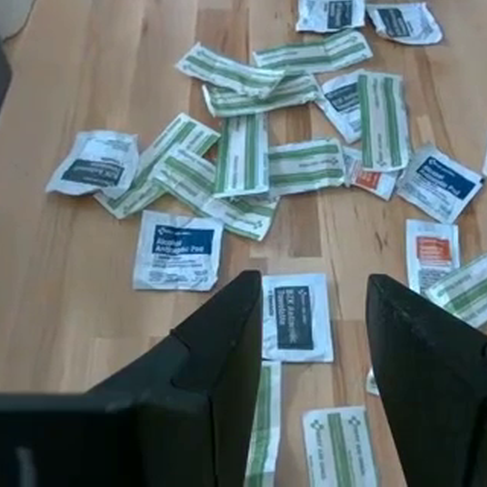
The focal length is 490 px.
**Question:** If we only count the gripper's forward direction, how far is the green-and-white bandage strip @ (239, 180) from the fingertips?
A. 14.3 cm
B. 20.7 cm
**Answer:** B

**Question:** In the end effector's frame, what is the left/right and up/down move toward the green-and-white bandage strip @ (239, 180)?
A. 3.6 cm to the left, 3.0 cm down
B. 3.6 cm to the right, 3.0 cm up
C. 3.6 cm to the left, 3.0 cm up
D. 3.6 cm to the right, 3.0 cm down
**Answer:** A

